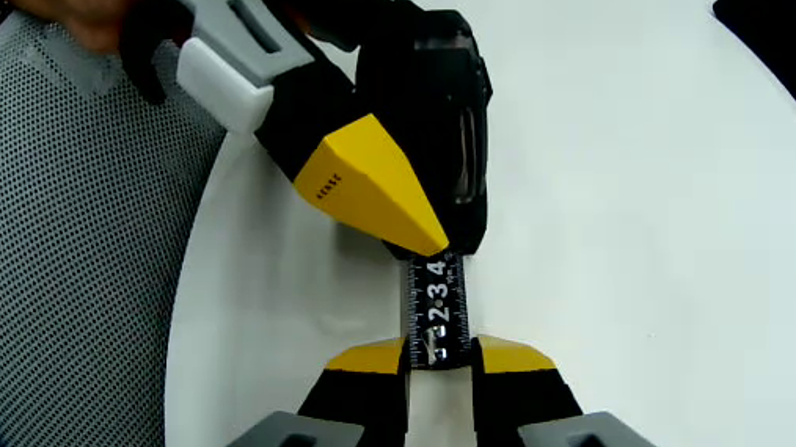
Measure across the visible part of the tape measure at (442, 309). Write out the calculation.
Physical size ≈ 2.2 cm
Opposite edges: (406, 313), (466, 308)
Apparent size = √((466 − 406)² + (313 − 308)²) = 60 px
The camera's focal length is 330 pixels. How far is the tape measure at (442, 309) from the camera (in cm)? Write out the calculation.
Distance = focal length × physical size ÷ apparent size = 330 × 2.2 ÷ 60 = 12.1 cm
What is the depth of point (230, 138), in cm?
20.3
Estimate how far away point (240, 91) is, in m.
0.07
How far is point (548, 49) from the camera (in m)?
0.24
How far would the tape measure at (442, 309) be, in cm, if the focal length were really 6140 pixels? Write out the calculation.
Distance = focal length × physical size ÷ apparent size = 6140 × 2.2 ÷ 60 = 225.1 cm
